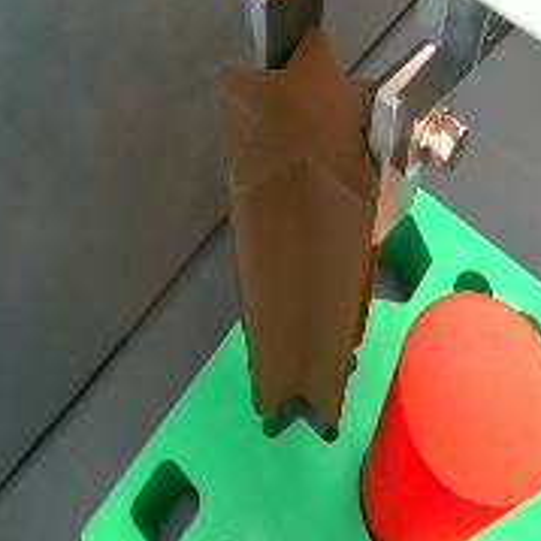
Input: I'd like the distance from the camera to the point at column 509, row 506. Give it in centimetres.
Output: About 12.4 cm from the camera.
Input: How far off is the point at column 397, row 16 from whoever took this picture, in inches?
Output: Approximately 16.7 in.
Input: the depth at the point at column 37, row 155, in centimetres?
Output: I'd estimate 27.8 cm.
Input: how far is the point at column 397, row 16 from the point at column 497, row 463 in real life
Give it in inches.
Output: Straight line: 14.6 in.
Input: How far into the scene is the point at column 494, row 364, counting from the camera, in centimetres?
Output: Depth: 13.8 cm.
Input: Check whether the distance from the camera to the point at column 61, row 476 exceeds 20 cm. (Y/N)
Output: Y
